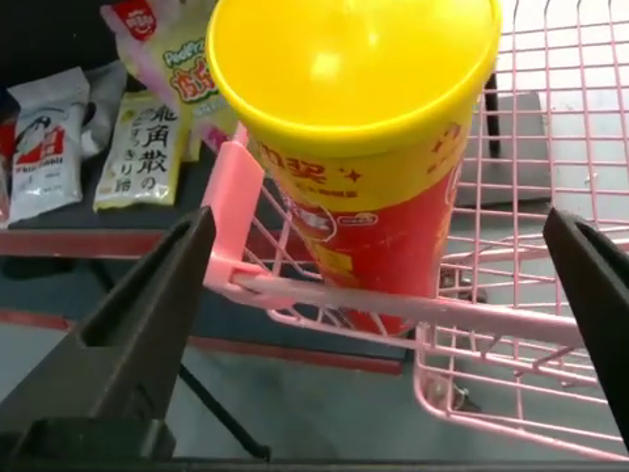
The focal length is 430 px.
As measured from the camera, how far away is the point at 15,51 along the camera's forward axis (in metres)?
0.737

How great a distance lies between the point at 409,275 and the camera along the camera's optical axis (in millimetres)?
151

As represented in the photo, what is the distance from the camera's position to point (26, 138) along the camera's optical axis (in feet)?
2.140

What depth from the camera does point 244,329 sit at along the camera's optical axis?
0.882 m

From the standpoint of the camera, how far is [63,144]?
24.35 inches

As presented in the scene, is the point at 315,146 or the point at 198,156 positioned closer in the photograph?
the point at 315,146

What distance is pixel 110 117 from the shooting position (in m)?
0.662

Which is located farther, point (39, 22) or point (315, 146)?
point (39, 22)

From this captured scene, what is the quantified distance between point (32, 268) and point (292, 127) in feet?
4.431

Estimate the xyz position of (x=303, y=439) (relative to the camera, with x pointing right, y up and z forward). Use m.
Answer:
(-0.021, -0.401, 0.849)

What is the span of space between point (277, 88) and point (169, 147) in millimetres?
496

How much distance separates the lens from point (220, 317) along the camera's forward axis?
91.7cm

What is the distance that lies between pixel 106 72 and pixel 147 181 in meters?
0.248

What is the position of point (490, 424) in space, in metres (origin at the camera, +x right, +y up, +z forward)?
(0.270, -0.289, 0.640)

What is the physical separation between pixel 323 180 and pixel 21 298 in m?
1.331

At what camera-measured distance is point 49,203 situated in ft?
2.018

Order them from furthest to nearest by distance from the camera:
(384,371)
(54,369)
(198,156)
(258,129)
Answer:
(384,371), (198,156), (258,129), (54,369)

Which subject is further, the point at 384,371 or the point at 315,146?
the point at 384,371

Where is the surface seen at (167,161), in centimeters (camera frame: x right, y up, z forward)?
(-18.2, 9.2, 54.7)

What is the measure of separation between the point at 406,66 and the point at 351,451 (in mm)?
844

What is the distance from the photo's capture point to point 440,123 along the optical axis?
0.086 meters

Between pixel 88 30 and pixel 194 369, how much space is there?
709mm

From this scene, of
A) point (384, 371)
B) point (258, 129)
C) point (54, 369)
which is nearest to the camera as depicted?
point (54, 369)
